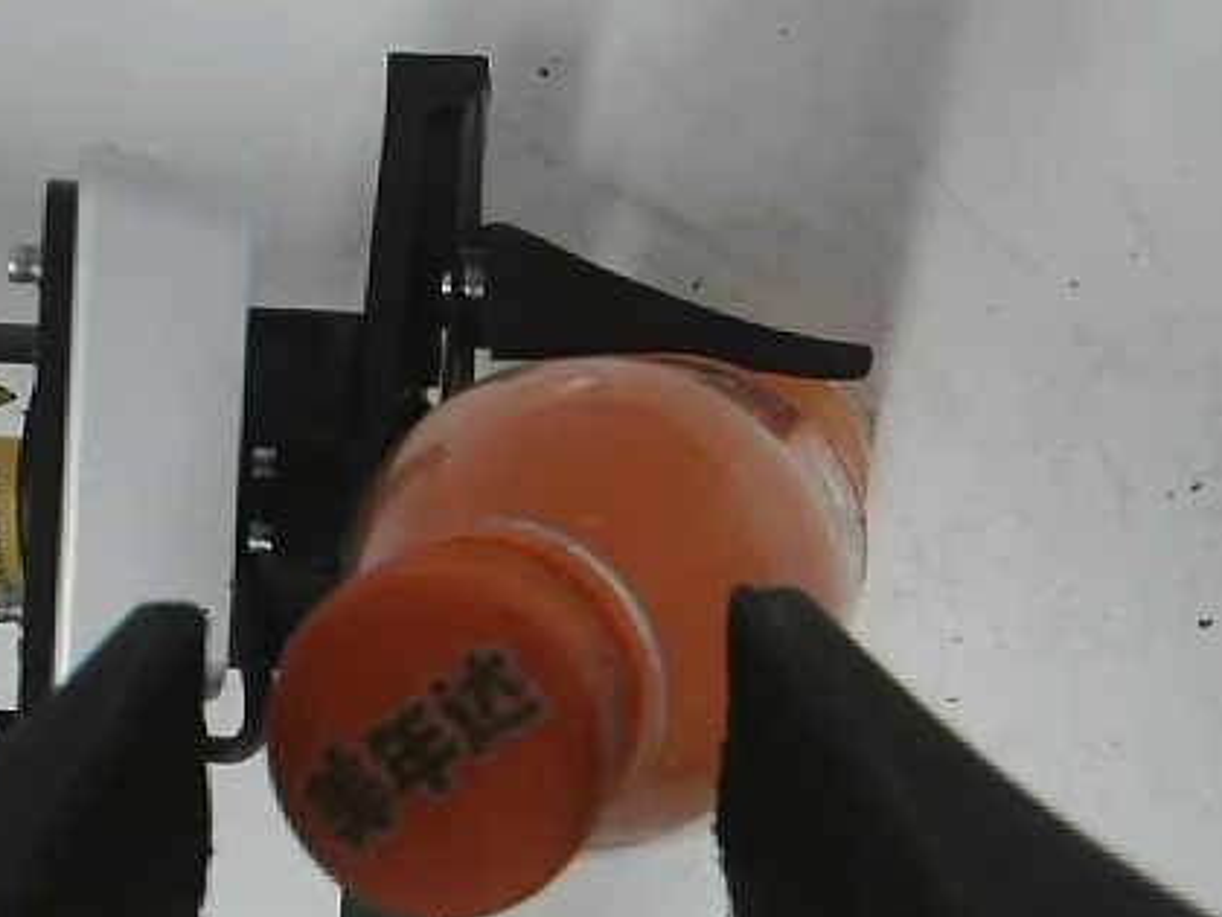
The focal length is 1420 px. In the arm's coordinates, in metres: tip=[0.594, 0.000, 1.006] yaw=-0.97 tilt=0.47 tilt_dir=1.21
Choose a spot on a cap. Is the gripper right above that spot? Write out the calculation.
Cap: pixel (440, 740)
Spot straight below the gripper: (467, 710)
Offset right in the picture ≈ 0.002 m
Offset up in the picture ≈ 0.001 m
Picture right, in the arm's axes = (cos(yaw), sin(yaw)) = (cos(-0.97), sin(-0.97)) = (0.565, -0.825)
Picture up, in the arm's axes = (-sin(yaw), cos(yaw)) = (0.825, 0.565)
Move = offset right × picture right + offset up × picture up = 0.002 × (0.565, -0.825) + 0.001 × (0.825, 0.565) = (0.002, -0.001) m
Goal = tip + move = (0.594, 0.000) + (0.002, -0.001) = (0.596, -0.001) m
Distance to move = √(0.002² + (-0.001)²) = 0.002 m
Lined up (within 0.02 m)? 0.002 < 0.02, so yes
